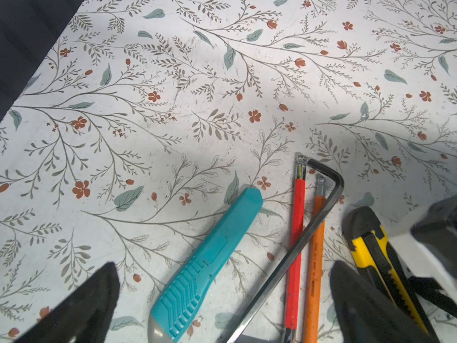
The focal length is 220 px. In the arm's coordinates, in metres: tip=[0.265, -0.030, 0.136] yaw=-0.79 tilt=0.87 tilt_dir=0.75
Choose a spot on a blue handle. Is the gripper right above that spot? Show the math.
Blue handle: at (175, 308)
Where the gripper would land: (217, 263)
Gap right in the image ≈ -0.035 m
Gap up in the image ≈ -0.033 m
Image right, in the arm's axes = (cos(yaw), sin(yaw)) = (cos(-0.79), sin(-0.79)) = (0.704, -0.710)
Image up, in the arm's axes = (-sin(yaw), cos(yaw)) = (0.710, 0.704)
Move = gap right × image right + gap up × image up = -0.035 × (0.704, -0.710) + (-0.033) × (0.710, 0.704) = (-0.048, 0.002) m
New position = tip + move = (0.265, -0.030) + (-0.048, 0.002) = (0.217, -0.028) m
Length of the move = √((-0.048)² + 0.002²) = 0.048 m
Lined up (within 0.02 m)? 0.048 ≥ 0.02, so no
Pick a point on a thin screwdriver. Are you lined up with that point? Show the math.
Thin screwdriver: at (292, 298)
Where the gripper would land: (217, 263)
Gap right in the image ≈ 0.069 m
Gap up in the image ≈ -0.027 m
Image right, in the arm's axes = (cos(yaw), sin(yaw)) = (cos(-0.79), sin(-0.79)) = (0.704, -0.710)
Image up, in the arm's axes = (-sin(yaw), cos(yaw)) = (0.710, 0.704)
Move = gap right × image right + gap up × image up = 0.069 × (0.704, -0.710) + (-0.027) × (0.710, 0.704) = (0.029, -0.068) m
New position = tip + move = (0.265, -0.030) + (0.029, -0.068) = (0.294, -0.098) m
Length of the move = √(0.029² + (-0.068)²) = 0.074 m
Lined up (within 0.02 m)? 0.074 ≥ 0.02, so no
